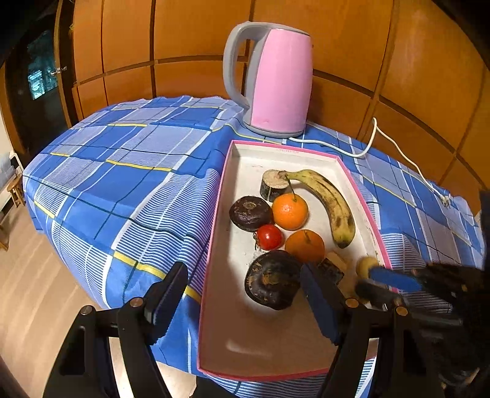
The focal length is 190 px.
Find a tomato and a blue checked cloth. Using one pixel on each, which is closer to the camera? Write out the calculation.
Tomato: at (268, 237), depth: about 17.5 cm
Blue checked cloth: at (121, 194), depth: about 22.5 cm
Comparison: 17.5 < 22.5
Closer to the camera: tomato
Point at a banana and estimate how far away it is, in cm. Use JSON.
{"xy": [342, 226], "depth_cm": 18.2}
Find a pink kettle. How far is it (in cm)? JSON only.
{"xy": [274, 103], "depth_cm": 30.9}
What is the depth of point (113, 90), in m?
0.59
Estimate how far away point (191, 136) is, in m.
0.35
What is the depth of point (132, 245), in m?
0.17
